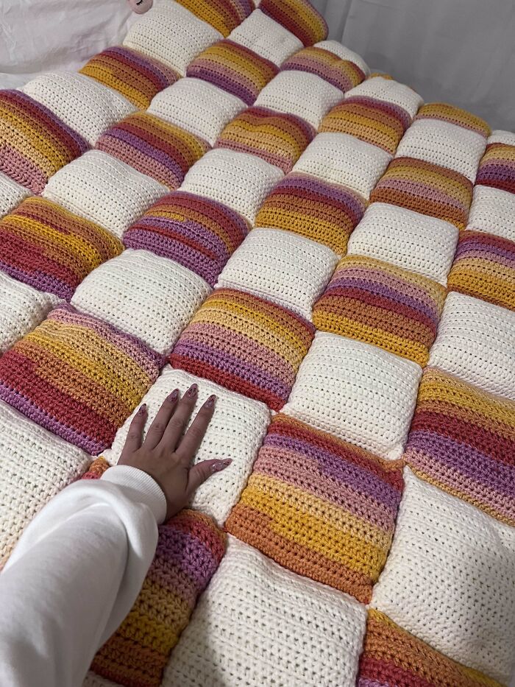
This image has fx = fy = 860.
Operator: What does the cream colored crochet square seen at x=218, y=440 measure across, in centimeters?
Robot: 17.1 cm
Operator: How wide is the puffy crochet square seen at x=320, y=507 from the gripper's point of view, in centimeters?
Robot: 16.9 cm
